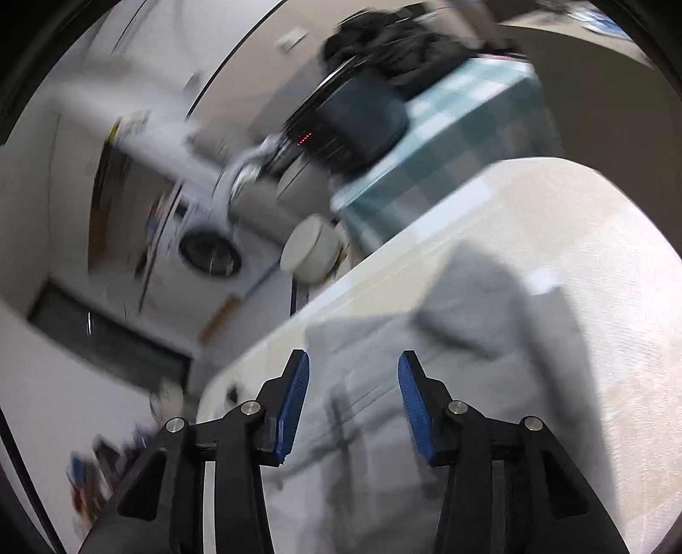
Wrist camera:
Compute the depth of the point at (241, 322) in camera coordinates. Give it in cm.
210.9 cm
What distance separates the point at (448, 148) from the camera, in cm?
48.5 cm
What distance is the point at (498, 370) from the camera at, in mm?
131 mm
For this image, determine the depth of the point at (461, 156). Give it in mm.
495 mm
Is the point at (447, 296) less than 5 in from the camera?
No
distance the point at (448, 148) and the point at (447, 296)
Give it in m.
0.471 m
